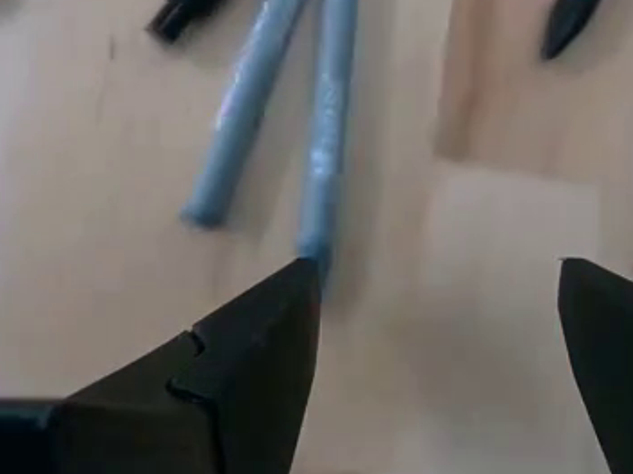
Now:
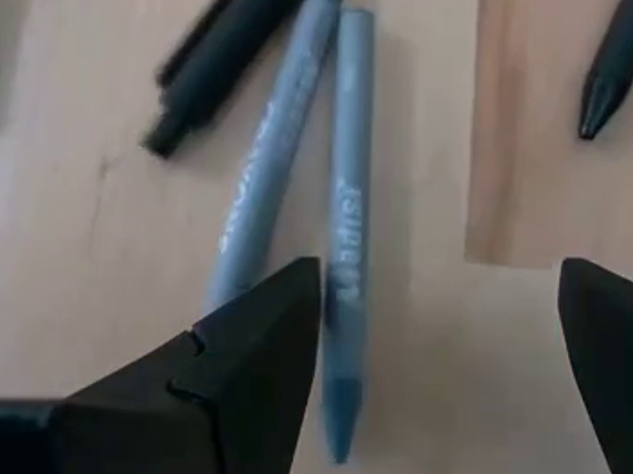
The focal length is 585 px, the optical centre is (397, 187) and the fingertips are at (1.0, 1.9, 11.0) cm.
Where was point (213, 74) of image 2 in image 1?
out of view
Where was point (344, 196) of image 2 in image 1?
[327, 88]
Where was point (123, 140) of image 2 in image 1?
[130, 24]
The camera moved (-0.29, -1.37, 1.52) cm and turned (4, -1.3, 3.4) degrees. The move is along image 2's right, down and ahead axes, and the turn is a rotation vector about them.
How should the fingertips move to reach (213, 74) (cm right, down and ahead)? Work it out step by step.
In image 1: out of view, so can't triangulate
Estimated depth ~ 11.5 cm
Right of the camera = (x - centre x) * depth / focal length = (213 - 397) * 11.5 / 585 = -3.6 cm
Down from the camera = (y - centre y) * depth / focal length = (74 - 187) * 11.5 / 585 = -2.2 cm
Offset = (right, down, depth) - fingertips = (-3.6, -2.2, 11.5) - (1.0, 1.9, 11.0) = (-4.6, -4.1, 0.5) cm
Between the fingers? no
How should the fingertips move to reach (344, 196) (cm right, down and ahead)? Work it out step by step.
In image 1: (327, 88)
Lens distortion: small
Corrected for the turn = (327, 88) rotated by (-4, 1.3, -3.4) degrees = (337, 134)
Shift in y = 134 - 196 = -62 px
Pixels from centre = 134 - 187 = -53 px
Depth = (focal length * move down - pixels from centre * move ahead) / shift = (585 * (-1.37) - (-53) * 1.52) / (-62) = (-801.45 - (-80.56)) / (-62) = -720.89 / (-62) = 11.6 cm
Right of the camera = (x - centre x) * depth / focal length = (344 - 397) * 11.6 / 585 = -1.1 cm
Down from the camera = (y - centre y) * depth / focal length = (196 - 187) * 11.6 / 585 = 0.2 cm
Offset = (right, down, depth) - fingertips = (-1.1, 0.2, 11.6) - (1.0, 1.9, 11.0) = (-2.1, -1.7, 0.6) cm
Between the fingers? maybe
